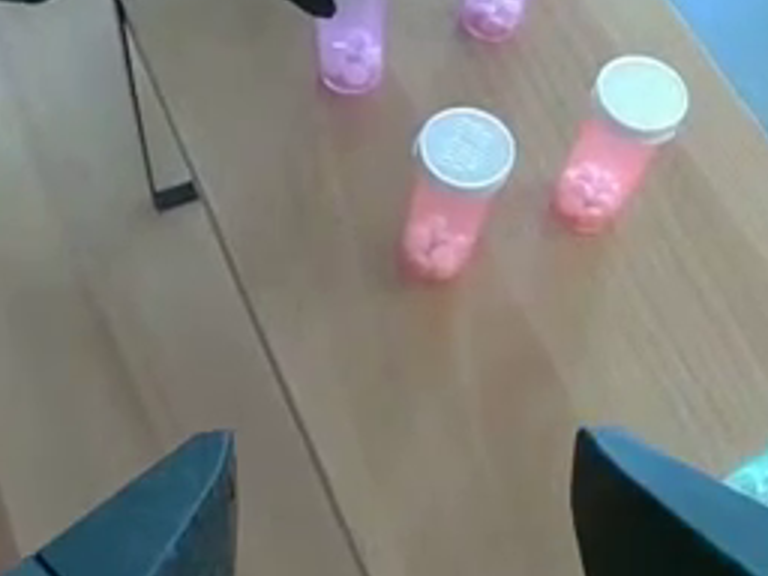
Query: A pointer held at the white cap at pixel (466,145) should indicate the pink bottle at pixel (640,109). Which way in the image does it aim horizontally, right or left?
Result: Right.
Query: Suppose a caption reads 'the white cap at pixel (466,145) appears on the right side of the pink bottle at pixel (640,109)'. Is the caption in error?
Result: Yes.
